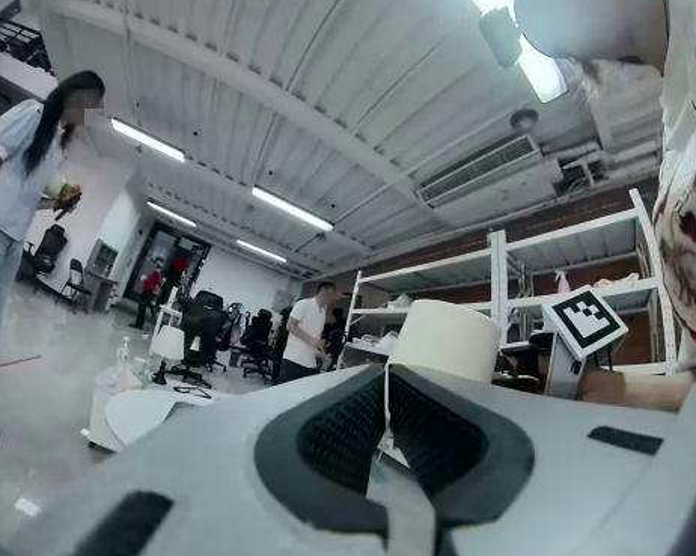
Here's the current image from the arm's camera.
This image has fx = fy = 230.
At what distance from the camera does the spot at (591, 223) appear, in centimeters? 92.3 centimeters
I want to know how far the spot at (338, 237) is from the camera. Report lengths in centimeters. 440.4 centimeters
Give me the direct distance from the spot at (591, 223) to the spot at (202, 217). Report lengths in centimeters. 648.9 centimeters
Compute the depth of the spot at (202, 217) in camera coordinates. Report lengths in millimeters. 4936 millimeters
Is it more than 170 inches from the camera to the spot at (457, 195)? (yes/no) no
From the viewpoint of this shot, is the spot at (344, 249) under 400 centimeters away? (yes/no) no
